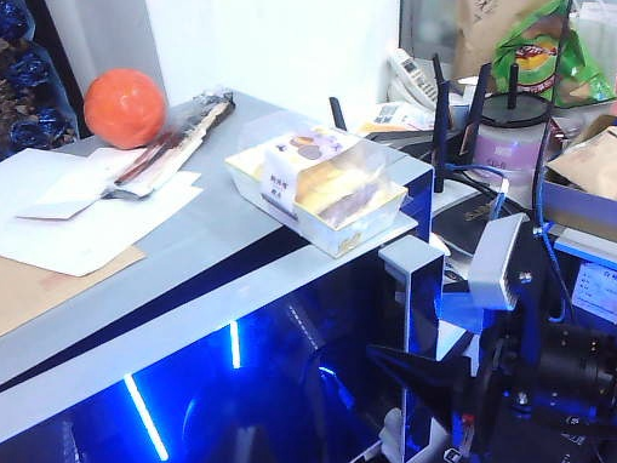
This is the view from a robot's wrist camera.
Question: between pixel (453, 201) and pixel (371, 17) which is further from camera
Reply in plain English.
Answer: That would be pixel (371, 17).

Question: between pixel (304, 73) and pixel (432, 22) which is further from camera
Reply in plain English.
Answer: That would be pixel (432, 22).

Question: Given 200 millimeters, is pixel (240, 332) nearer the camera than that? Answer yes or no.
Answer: No.

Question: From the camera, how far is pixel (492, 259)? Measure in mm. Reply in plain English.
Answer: I'd say 330 millimeters.

